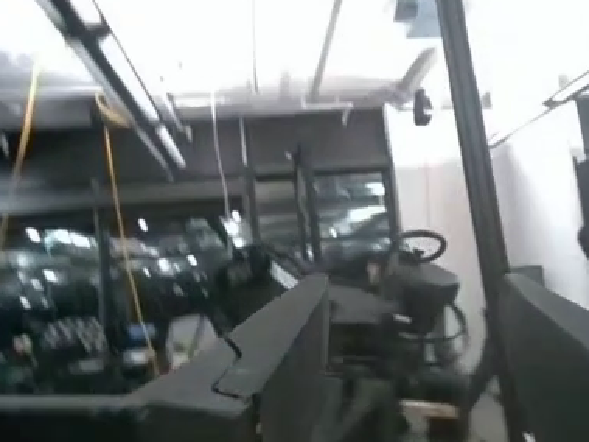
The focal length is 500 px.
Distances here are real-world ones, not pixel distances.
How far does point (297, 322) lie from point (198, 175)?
5026mm

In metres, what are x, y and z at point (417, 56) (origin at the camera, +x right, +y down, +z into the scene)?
(1.064, -1.419, 4.213)

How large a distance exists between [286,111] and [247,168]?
682mm

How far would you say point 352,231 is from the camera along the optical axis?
497.9cm

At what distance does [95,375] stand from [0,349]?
2.597 ft

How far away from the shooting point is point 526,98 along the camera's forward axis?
152.93 inches

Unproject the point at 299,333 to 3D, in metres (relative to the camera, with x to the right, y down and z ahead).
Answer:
(0.001, 0.017, 0.078)

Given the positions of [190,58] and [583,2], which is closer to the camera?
[583,2]

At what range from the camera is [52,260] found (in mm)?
4819

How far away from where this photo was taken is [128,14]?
3334 mm

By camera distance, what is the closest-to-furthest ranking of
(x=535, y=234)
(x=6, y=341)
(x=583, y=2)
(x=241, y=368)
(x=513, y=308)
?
(x=241, y=368), (x=513, y=308), (x=583, y=2), (x=535, y=234), (x=6, y=341)

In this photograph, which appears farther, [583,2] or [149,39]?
[149,39]

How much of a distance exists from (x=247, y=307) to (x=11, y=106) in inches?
180.57

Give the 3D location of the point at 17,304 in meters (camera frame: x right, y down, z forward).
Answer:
(-2.347, 0.713, 4.734)

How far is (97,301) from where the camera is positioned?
4.791m

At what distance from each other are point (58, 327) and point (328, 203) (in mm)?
2633

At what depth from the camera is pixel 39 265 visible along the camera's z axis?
4806 millimetres

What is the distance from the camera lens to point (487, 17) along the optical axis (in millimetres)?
3074

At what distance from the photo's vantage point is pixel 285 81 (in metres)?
4.405

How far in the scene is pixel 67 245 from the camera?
15.918ft

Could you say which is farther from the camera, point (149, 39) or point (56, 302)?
point (56, 302)

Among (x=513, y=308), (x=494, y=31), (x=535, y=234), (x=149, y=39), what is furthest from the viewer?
(x=535, y=234)

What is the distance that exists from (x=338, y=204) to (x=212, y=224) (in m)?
1.223
